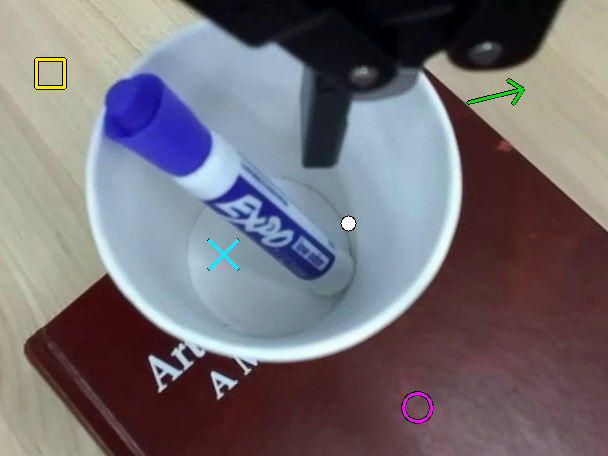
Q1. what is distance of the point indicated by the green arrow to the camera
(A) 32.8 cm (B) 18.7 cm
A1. (A) 32.8 cm

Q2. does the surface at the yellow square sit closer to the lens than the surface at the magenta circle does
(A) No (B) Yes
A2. (A) No

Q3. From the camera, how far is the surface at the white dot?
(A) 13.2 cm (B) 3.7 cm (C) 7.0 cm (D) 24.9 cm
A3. (D) 24.9 cm

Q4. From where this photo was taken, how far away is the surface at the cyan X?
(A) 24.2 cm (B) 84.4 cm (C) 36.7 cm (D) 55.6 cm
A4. (A) 24.2 cm

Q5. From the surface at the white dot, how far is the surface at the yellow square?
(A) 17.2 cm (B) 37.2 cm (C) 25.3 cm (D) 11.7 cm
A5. (A) 17.2 cm

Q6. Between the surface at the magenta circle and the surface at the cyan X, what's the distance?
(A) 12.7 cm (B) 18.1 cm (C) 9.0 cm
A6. (C) 9.0 cm

